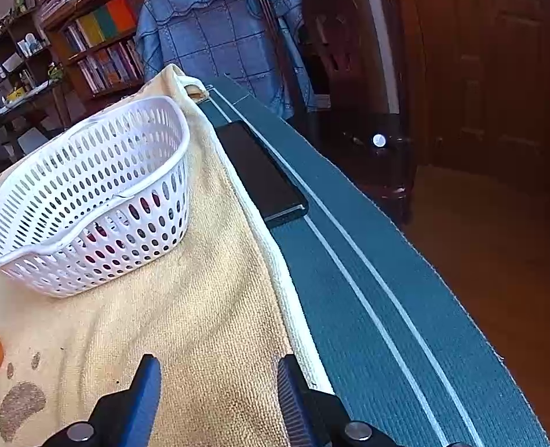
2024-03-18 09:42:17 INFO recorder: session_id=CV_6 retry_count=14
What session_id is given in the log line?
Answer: CV_6
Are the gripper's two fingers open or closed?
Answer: Open
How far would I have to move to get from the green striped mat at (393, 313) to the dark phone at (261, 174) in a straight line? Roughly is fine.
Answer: 15 centimetres.
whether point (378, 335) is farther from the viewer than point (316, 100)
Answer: No.
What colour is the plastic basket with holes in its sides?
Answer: White
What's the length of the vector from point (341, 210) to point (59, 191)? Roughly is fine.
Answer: 25 centimetres.
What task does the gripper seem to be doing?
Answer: Possibly moving items to or from the basket
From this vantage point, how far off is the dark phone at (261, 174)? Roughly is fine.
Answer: 27 centimetres.
